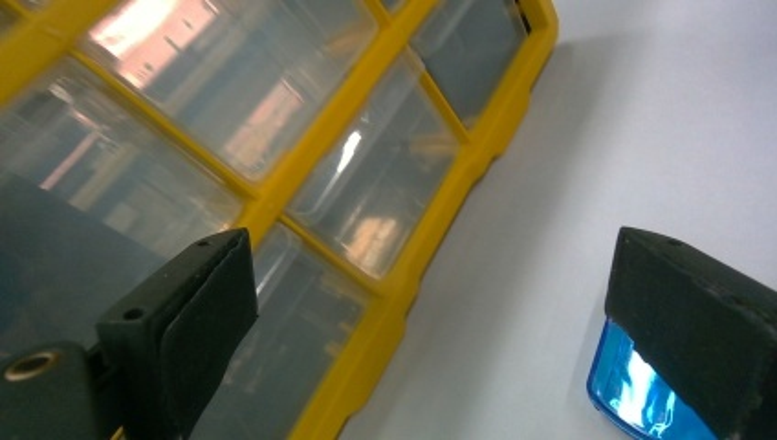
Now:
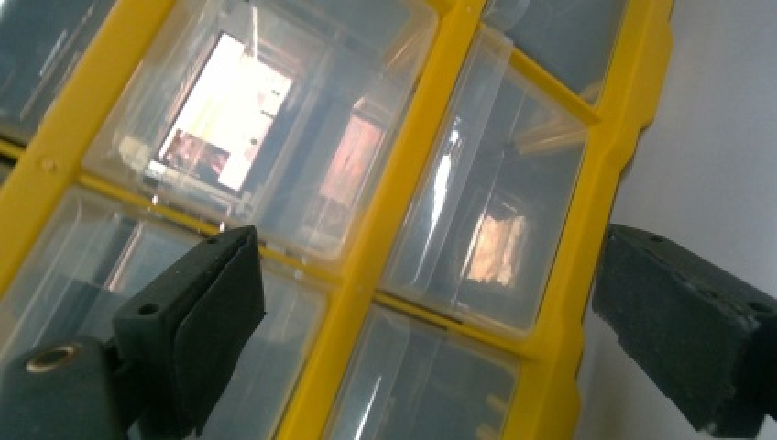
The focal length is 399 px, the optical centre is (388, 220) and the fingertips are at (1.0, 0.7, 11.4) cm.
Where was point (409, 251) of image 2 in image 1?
[313, 190]
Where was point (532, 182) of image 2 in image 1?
[413, 175]
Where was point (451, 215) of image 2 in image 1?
[350, 175]
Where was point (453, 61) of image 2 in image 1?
[379, 65]
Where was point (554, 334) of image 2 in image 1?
[399, 281]
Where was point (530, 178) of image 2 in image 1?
[413, 172]
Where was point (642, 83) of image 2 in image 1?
[502, 126]
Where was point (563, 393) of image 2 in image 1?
[394, 323]
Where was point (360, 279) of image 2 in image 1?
[272, 199]
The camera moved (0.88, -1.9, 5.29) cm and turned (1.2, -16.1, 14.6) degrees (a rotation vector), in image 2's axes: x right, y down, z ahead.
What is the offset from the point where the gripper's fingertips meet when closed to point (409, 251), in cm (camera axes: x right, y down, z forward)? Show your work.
Same point in image 1: (313, 190)
Lens distortion: small
Corrected for the turn = (313, 190) rotated by (-1.2, 16.1, -14.6) degrees = (421, 204)
Disparity in y = 204 - 251 = -47 px
Pixels from centre = 204 - 220 = -16 px
Depth = (focal length × move down - pixels from centre × move ahead) / disparity = (399 × (-1.9) - (-16) × 5.29) / (-47) = (-758.1 - (-84.64)) / (-47) = -673.46 / (-47) = 14.3 cm
Right of the camera = (x - centre x) × depth / focal length = (409 - 388) × 14.3 / 399 = 0.8 cm
Down from the camera = (y - centre y) × depth / focal length = (251 - 220) × 14.3 / 399 = 1.1 cm
From the fingertips = (right, down, depth) - fingertips = (0.8, 1.1, 14.3) - (1.0, 0.7, 11.4) = (-0.2, 0.4, 2.9) cm
Between the fingers? no
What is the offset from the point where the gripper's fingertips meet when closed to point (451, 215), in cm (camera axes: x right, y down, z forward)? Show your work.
Same point in image 1: (350, 175)
Lens distortion: small
Corrected for the turn = (350, 175) rotated by (-1.2, 16.1, -14.6) degrees = (453, 180)
Disparity in y = 180 - 215 = -35 px
Pixels from centre = 180 - 220 = -40 px
Depth = (focal length × move down - pixels from centre × move ahead) / disparity = (399 × (-1.9) - (-40) × 5.29) / (-35) = (-758.1 - (-211.6)) / (-35) = -546.5 / (-35) = 15.6 cm
Right of the camera = (x - centre x) × depth / focal length = (451 - 388) × 15.6 / 399 = 2.5 cm
Down from the camera = (y - centre y) × depth / focal length = (215 - 220) × 15.6 / 399 = -0.2 cm
From the fingertips = (right, down, depth) - fingertips = (2.5, -0.2, 15.6) - (1.0, 0.7, 11.4) = (1.5, -0.9, 4.2) cm
Between the fingers? no
